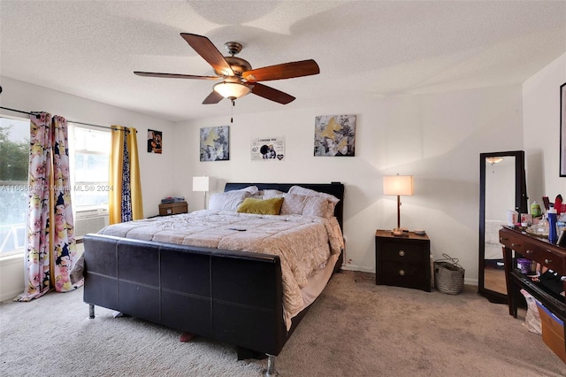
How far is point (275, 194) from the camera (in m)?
3.915
